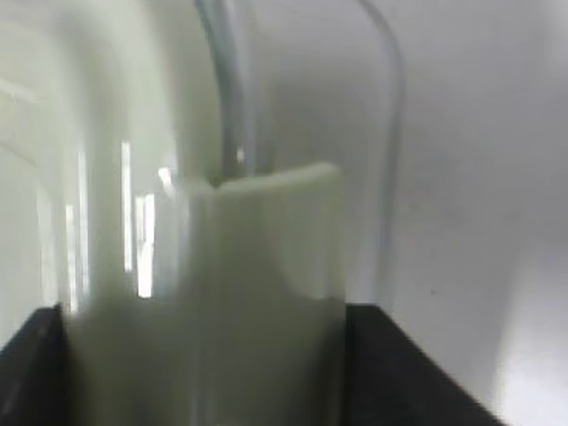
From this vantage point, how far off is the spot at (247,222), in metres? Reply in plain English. The spot at (247,222) appears at a camera distance of 0.089 metres.
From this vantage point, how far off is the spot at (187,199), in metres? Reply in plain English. The spot at (187,199) appears at a camera distance of 0.086 metres.
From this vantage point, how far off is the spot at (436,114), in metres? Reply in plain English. The spot at (436,114) appears at a camera distance of 0.141 metres.
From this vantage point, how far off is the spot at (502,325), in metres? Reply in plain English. The spot at (502,325) appears at a camera distance of 0.140 metres.
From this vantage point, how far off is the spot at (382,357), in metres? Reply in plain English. The spot at (382,357) appears at a camera distance of 0.100 metres.
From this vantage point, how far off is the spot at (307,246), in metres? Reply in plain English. The spot at (307,246) appears at a camera distance of 0.095 metres.
